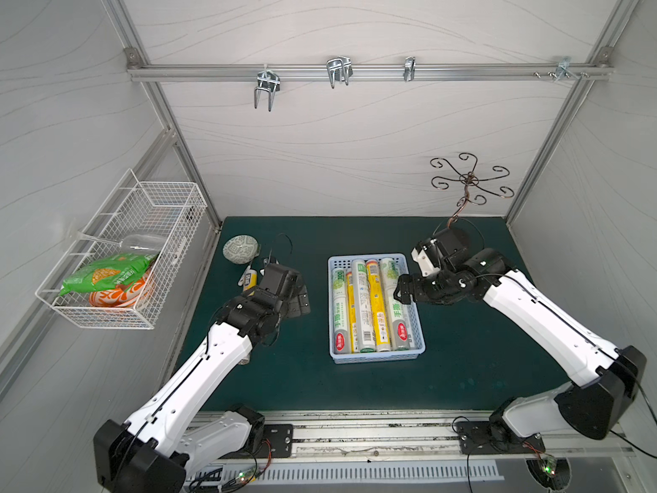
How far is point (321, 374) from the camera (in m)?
0.86
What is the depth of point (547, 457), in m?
0.73
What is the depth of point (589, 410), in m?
0.43
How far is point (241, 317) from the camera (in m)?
0.52
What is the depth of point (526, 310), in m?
0.48
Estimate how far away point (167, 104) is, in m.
0.89
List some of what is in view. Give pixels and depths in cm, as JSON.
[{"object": "yellow wrap roll long", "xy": [352, 322], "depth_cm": 90.7}, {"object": "orange snack bag", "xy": [124, 295], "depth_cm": 63.5}, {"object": "green snack bag", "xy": [122, 271], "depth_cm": 55.6}, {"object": "single metal hook", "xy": [409, 73], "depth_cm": 79.6}, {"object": "metal hook", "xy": [563, 68], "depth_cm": 78.2}, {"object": "white slotted cable duct", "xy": [329, 471], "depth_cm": 71.0}]
